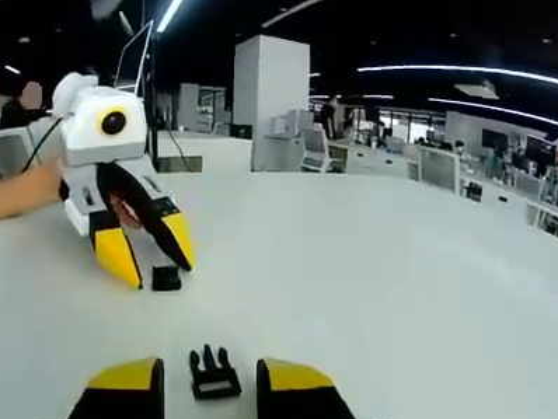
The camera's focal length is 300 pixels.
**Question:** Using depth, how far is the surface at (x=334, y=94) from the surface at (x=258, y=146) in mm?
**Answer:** approx 2383 millimetres

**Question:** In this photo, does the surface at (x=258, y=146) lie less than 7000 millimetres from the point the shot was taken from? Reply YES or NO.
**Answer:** YES

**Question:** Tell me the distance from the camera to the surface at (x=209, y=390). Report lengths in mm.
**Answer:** 109 millimetres.

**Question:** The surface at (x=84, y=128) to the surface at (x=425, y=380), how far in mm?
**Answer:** It's about 303 millimetres.

